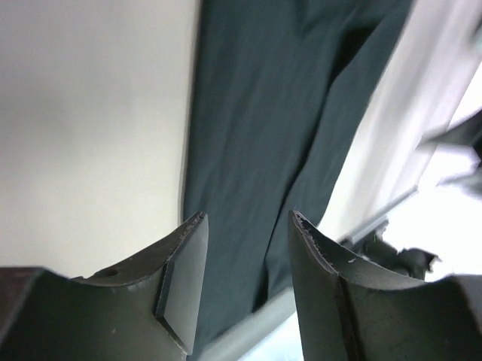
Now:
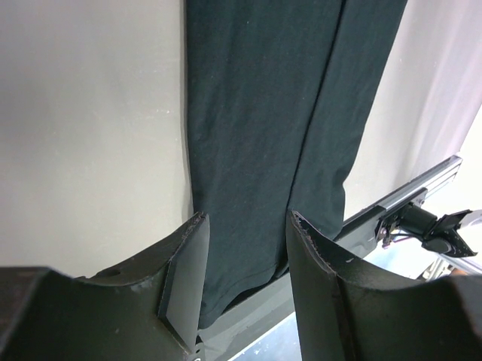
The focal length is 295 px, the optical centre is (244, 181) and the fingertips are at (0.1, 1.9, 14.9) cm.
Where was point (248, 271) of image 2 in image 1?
[226, 314]
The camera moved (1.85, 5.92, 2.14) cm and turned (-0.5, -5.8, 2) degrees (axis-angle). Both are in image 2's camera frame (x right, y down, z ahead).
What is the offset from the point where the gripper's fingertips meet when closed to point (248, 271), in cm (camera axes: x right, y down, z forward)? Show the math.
Same point in image 1: (226, 314)
Lens distortion: small
With the camera's turn undone = (226, 314) rotated by (0.5, 5.8, -2) degrees = (260, 311)
Shift in y = 311 - 271 = 40 px
Pixels from centre = 311 - 181 = 130 px
Depth = (focal length · move down - pixels from centre · move ahead) / shift = (295 · 5.92 - 130 · 2.14) / 40 = (1746.4 - 278.2) / 40 = 1468.2 / 40 = 36.7 cm
Right of the camera = (x - centre x) · depth / focal length = (248 - 244) · 36.7 / 295 = 0.5 cm
Down from the camera = (y - centre y) · depth / focal length = (271 - 181) · 36.7 / 295 = 11.2 cm
Offset = (right, down, depth) - fingertips = (0.5, 11.2, 36.7) - (0.1, 1.9, 14.9) = (0.4, 9.3, 21.8) cm
Is that point where the fingertips would close? no
